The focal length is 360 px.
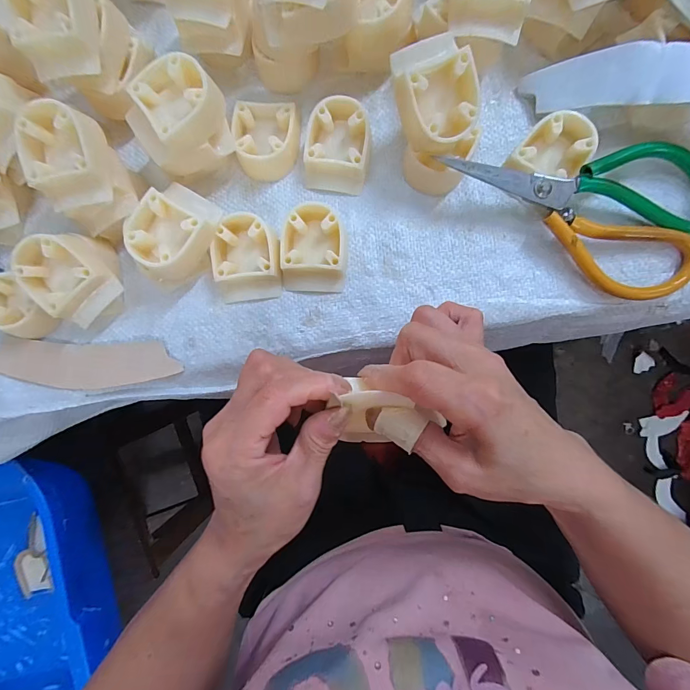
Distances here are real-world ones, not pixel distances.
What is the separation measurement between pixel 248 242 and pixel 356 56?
160mm

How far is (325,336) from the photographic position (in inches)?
10.74

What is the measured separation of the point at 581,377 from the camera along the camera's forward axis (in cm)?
93.7

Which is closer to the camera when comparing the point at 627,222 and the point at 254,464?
the point at 254,464

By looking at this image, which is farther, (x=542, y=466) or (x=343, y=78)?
(x=343, y=78)

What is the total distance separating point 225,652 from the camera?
239 millimetres

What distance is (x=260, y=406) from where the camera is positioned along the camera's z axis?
175 mm

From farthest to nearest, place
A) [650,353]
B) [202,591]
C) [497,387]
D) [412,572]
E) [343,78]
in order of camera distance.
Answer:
[650,353], [343,78], [412,572], [202,591], [497,387]

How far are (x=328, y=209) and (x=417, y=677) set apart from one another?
28.3cm

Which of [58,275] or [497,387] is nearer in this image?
[497,387]

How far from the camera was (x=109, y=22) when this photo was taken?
244mm

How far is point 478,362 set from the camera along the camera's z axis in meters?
0.183

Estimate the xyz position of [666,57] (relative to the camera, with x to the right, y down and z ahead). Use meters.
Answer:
(0.202, -0.181, 0.228)

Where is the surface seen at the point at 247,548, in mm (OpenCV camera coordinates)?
(-52, 109, 194)

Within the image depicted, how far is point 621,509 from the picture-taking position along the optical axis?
0.186 meters

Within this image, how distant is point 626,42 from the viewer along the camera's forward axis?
0.236 meters

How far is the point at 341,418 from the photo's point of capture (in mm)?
187

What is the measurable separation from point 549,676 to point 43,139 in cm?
43.2

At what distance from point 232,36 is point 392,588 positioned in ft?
1.319

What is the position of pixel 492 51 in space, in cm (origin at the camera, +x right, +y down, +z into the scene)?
(10.9, -21.8, 26.8)

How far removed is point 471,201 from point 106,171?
257 mm

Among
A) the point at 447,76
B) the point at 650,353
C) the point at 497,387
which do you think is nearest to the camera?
the point at 497,387

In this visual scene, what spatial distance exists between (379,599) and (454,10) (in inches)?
15.29
